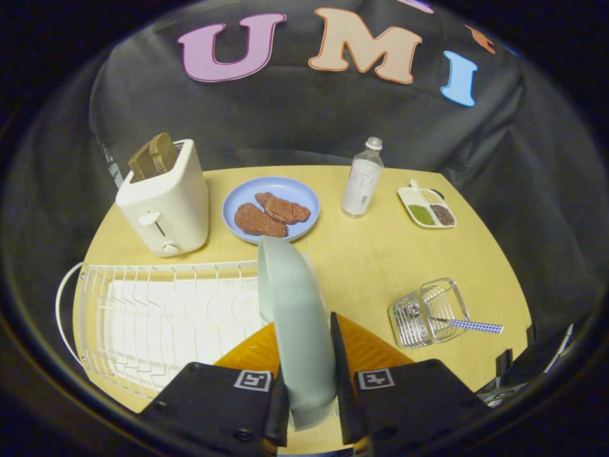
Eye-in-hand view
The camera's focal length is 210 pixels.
plastic bottle pixel: (363, 180)
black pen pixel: not found
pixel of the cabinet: cabinet not visible
the white toaster depth estimate: 25 cm
range to the point at (428, 355): 24 cm
lens-to-point at (184, 313) distance: 27 cm
